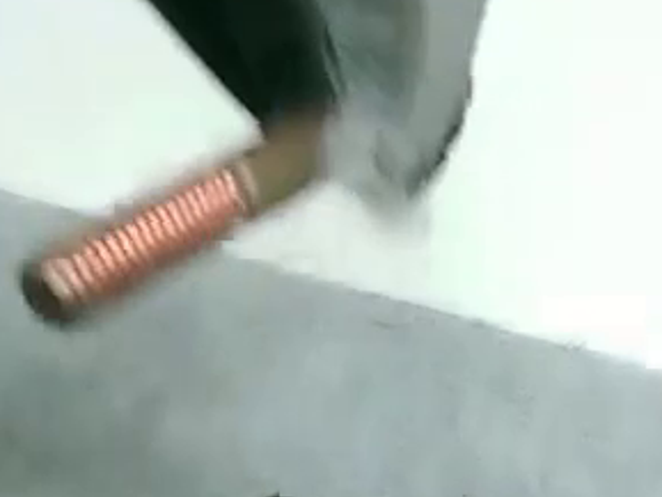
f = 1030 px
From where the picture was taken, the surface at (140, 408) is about 39 centimeters away.
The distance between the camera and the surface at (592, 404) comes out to 41 centimeters.
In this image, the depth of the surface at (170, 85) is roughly 62 centimeters.
